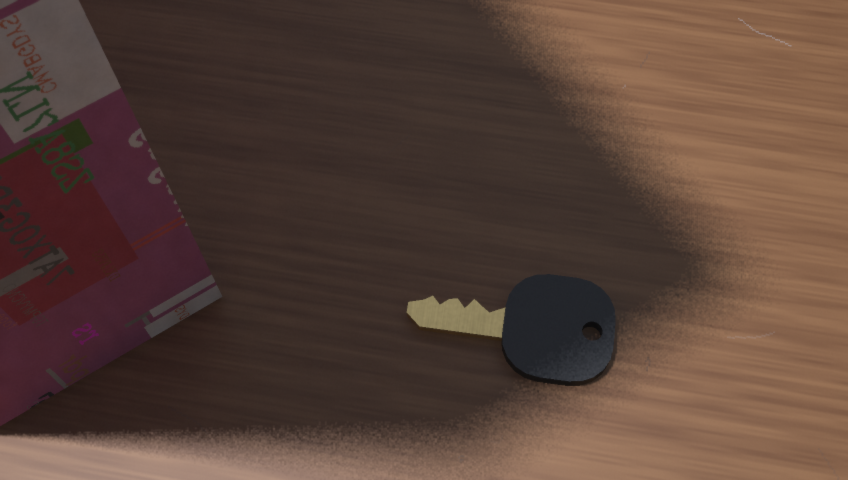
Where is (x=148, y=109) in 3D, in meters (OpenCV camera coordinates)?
(-0.061, -0.029, 0.240)

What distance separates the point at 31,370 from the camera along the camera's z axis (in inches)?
7.83

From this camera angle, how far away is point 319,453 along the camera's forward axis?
0.678ft

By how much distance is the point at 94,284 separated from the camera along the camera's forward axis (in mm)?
188

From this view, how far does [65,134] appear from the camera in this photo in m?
0.152

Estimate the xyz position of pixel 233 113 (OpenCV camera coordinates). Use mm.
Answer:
(-42, -28, 239)

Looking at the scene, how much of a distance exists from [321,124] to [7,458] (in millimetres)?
93

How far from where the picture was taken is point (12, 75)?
0.448 ft

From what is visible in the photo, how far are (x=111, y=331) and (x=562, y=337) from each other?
87mm

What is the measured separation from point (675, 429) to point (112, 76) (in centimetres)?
12.3

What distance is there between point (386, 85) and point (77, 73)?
106 mm

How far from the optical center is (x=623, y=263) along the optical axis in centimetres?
22.3

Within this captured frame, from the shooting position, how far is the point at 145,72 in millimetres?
244

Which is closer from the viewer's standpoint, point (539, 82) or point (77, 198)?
point (77, 198)

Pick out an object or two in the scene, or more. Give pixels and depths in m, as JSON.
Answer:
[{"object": "key", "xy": [535, 327], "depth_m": 0.214}]

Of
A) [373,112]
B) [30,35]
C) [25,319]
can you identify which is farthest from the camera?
[373,112]

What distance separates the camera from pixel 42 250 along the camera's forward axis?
171mm

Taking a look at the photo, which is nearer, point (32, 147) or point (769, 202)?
point (32, 147)
